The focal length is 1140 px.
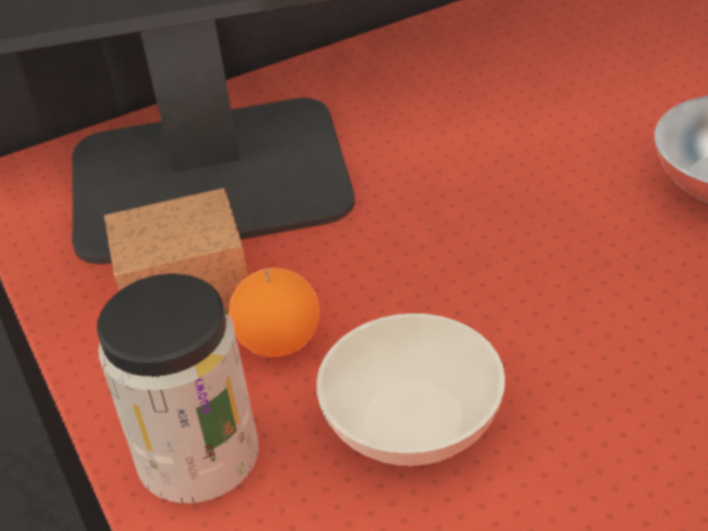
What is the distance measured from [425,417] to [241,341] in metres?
0.13

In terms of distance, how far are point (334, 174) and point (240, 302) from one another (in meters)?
0.20

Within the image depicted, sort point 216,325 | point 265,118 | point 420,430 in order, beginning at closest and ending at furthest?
point 216,325, point 420,430, point 265,118

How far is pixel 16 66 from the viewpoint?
948mm

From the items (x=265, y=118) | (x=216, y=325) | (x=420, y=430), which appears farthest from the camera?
(x=265, y=118)

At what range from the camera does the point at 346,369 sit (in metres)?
0.73

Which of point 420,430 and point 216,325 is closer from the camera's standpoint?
point 216,325

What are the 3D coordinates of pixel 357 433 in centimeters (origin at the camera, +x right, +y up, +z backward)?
(0.2, -10.4, -70.3)

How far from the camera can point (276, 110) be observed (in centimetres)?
97.8

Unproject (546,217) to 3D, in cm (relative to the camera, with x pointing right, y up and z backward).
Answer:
(14.5, 3.6, -85.7)

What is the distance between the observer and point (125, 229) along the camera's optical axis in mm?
794

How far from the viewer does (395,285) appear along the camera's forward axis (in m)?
0.81

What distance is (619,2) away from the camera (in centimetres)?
108.6

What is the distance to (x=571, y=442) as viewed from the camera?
69.6 centimetres

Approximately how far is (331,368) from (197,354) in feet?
0.42

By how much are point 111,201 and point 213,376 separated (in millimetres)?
321

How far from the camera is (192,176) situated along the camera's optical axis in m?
0.92

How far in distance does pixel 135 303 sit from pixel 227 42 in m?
0.46

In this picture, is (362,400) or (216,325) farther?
(362,400)

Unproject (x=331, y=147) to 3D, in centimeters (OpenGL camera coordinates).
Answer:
(-1.9, 9.7, -93.1)

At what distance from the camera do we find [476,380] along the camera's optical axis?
718 mm

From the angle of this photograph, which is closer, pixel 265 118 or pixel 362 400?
pixel 362 400

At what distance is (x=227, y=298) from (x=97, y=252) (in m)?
0.12
